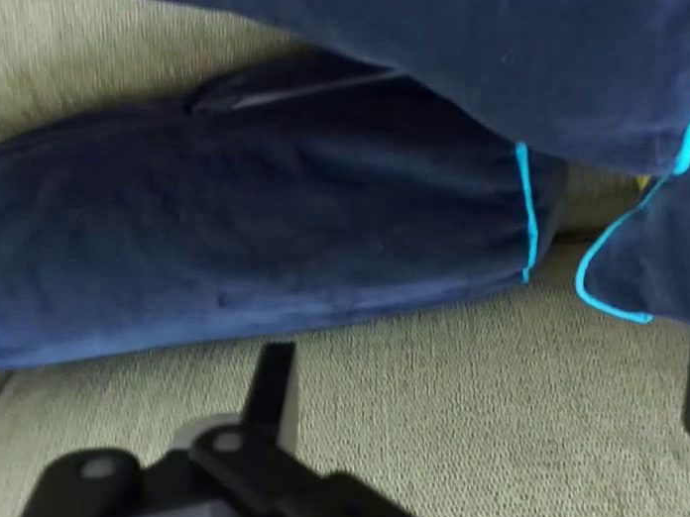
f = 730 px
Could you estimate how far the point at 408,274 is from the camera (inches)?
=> It's about 18.2 in away.
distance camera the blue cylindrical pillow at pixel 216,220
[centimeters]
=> Roughly 45.0 cm.
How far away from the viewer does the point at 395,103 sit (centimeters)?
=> That's 45.9 cm.
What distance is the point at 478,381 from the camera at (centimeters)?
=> Estimated at 46.2 cm.
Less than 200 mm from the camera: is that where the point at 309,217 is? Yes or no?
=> no
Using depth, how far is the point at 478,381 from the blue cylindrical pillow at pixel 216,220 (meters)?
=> They're about 0.194 m apart.
